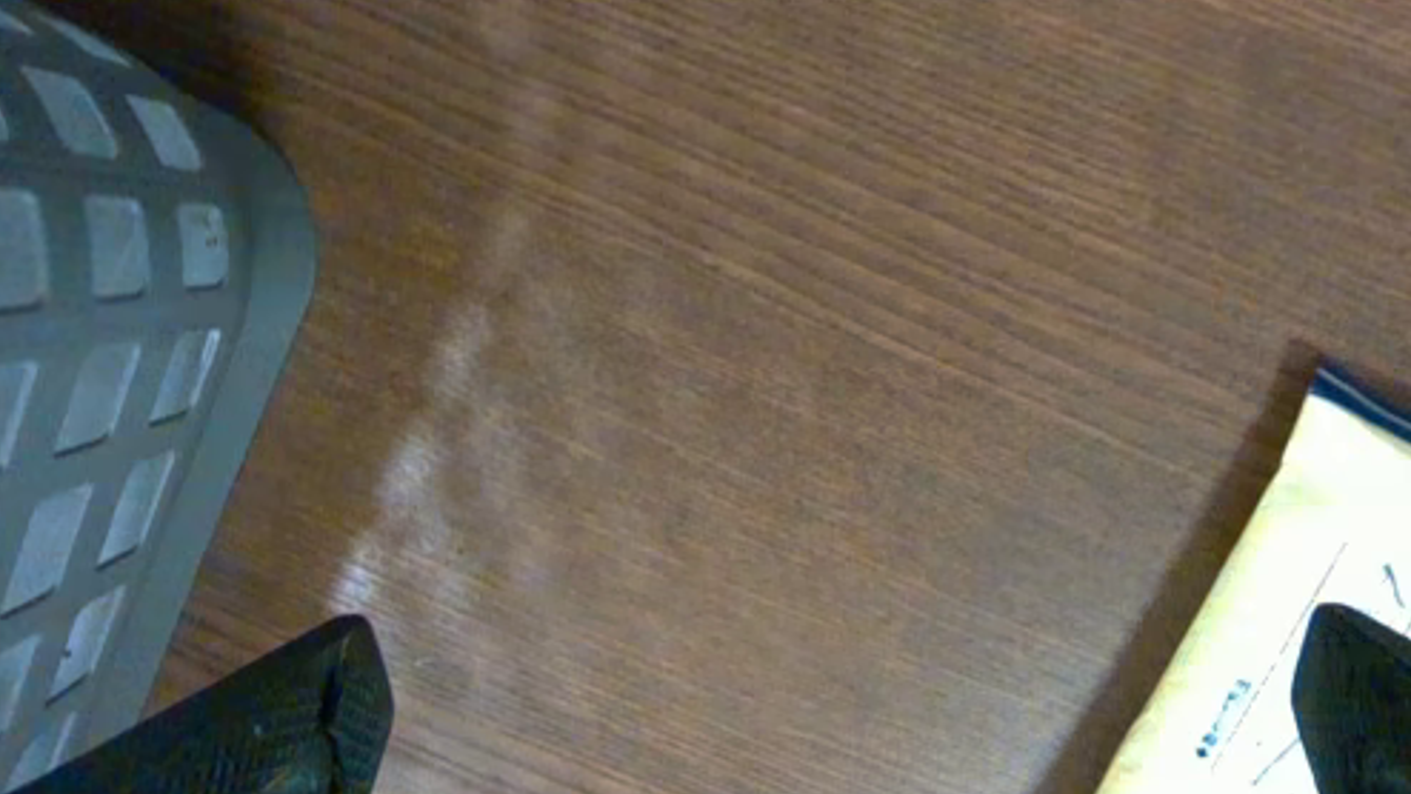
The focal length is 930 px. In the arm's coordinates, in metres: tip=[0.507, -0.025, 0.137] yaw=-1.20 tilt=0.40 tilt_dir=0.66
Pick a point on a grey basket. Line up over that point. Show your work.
Grey basket: at (118, 204)
Where the gripper would land: (909, 426)
Error right in the picture ≈ -0.147 m
Error up in the picture ≈ 0.052 m
Picture right, in the arm's axes = (cos(yaw), sin(yaw)) = (cos(-1.20), sin(-1.20)) = (0.362, -0.932)
Picture up, in the arm's axes = (-sin(yaw), cos(yaw)) = (0.932, 0.362)
Move = error right × picture right + error up × picture up = -0.147 × (0.362, -0.932) + 0.052 × (0.932, 0.362) = (-0.005, 0.156) m
Goal = tip + move = (0.507, -0.025) + (-0.005, 0.156) = (0.502, 0.131) m
Length of the move = √((-0.005)² + 0.156²) = 0.156 m
Already lined up (within 0.02 m)? 0.156 ≥ 0.02, so no
